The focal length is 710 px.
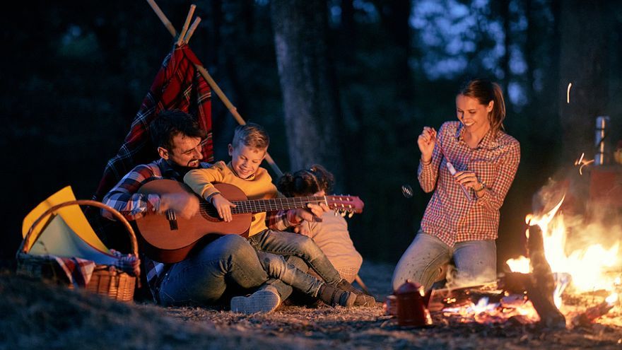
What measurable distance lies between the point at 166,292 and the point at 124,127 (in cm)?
886

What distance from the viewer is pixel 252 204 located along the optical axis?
5.56 meters

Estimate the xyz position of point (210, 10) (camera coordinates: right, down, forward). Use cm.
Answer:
(-177, -288, 1248)

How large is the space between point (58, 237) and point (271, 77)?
10.8m

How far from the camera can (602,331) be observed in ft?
14.5

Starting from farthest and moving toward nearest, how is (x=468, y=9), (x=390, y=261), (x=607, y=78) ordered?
(x=468, y=9)
(x=390, y=261)
(x=607, y=78)

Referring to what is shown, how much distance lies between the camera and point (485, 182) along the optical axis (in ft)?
19.0

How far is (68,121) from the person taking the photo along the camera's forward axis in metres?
14.0

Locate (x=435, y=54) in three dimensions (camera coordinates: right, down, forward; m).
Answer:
(3.57, -3.48, 20.50)

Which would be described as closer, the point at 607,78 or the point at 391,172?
the point at 607,78

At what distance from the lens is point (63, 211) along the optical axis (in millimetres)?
5449

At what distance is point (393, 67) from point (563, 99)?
700 cm

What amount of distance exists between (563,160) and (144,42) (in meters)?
8.77

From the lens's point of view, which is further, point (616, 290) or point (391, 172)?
point (391, 172)

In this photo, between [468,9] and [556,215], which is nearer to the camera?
[556,215]

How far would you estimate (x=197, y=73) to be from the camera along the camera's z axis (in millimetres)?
6711

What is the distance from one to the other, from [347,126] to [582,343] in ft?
38.6

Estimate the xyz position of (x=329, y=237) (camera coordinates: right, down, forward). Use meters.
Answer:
(0.16, 0.55, 6.27)

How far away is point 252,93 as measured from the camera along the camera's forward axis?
15711mm

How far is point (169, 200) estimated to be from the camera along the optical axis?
208 inches

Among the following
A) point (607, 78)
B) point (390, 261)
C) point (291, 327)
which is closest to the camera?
point (291, 327)

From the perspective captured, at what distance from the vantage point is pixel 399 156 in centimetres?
1598

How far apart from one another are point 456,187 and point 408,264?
0.76m
